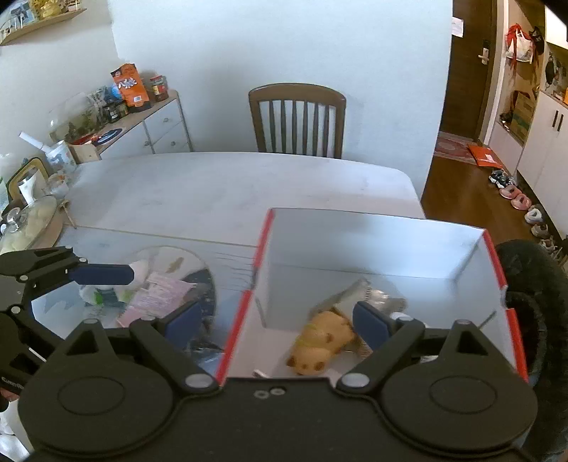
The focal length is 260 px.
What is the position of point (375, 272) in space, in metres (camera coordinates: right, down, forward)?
(0.125, 0.036, 0.329)

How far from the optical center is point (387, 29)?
667 mm

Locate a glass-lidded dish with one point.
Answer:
[28, 223]

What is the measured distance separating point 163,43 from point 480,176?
7.477 ft

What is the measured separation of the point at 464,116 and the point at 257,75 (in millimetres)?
2093

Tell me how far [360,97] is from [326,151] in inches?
11.03

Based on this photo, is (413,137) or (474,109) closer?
(413,137)

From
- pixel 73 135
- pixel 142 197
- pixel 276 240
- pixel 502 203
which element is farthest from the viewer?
pixel 502 203

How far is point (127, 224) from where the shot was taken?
1.514ft

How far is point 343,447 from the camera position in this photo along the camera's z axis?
37mm

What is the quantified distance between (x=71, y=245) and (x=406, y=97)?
1196 mm

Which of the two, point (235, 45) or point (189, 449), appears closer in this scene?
point (189, 449)

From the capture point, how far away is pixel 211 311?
32.0 centimetres

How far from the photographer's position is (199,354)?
0.262m

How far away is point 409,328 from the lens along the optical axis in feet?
0.266

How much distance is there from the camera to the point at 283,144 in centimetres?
114.3

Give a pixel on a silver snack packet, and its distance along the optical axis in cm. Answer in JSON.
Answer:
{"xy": [355, 293], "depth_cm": 27.6}

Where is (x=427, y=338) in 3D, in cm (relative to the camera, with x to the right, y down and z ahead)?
(5.1, 3.2, 7.7)

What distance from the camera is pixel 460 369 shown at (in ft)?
0.173

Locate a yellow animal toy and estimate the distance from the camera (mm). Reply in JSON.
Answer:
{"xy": [323, 341], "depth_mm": 238}

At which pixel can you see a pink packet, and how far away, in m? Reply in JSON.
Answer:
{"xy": [159, 298], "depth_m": 0.288}

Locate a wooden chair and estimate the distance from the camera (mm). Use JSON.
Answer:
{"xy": [298, 120], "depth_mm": 1052}

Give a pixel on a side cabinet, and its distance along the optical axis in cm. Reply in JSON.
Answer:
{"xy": [141, 131], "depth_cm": 88.4}
